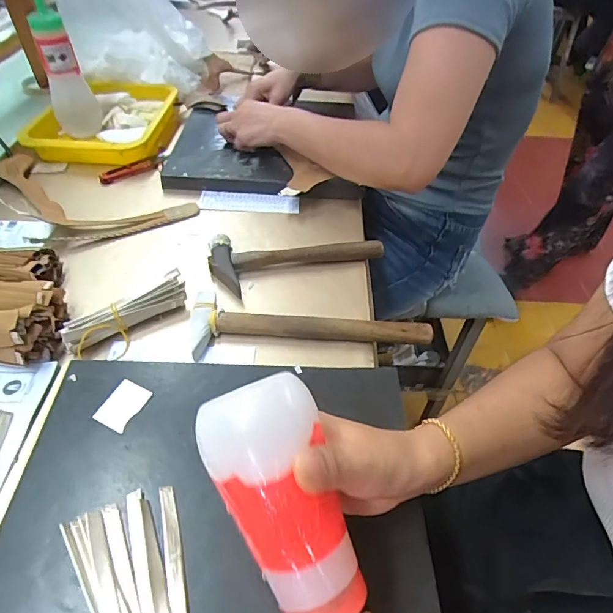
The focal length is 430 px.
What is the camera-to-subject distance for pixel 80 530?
300 millimetres

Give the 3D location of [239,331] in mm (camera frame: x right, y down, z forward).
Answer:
(-70, 26, 456)

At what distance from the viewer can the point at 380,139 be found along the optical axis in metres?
0.513

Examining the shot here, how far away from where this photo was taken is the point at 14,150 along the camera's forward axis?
2.100 feet

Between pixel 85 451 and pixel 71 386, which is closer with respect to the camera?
pixel 85 451

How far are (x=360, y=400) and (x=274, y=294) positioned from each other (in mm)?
175

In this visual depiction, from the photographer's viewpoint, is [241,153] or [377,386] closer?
[377,386]

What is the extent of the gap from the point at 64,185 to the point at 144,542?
53.7 centimetres

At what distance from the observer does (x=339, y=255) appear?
54.5 cm

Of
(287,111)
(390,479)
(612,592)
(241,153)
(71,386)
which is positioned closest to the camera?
(390,479)

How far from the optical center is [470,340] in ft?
2.867

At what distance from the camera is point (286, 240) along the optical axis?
1.848 feet

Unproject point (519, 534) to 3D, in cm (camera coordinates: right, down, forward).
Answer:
(19.0, 20.4, 38.8)

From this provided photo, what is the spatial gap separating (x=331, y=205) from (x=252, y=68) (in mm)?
531

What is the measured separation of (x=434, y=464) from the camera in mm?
288

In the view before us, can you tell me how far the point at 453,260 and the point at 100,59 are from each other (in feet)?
2.471

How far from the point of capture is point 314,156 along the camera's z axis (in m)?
0.561

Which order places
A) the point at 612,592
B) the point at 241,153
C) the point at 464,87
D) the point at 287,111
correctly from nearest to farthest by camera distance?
1. the point at 612,592
2. the point at 464,87
3. the point at 287,111
4. the point at 241,153

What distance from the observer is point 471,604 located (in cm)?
36.2

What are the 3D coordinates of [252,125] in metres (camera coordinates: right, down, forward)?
(-0.078, -0.263, 0.630)

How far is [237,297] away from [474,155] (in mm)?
404

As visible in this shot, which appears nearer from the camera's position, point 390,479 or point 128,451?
point 390,479

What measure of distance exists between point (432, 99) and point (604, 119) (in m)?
1.195
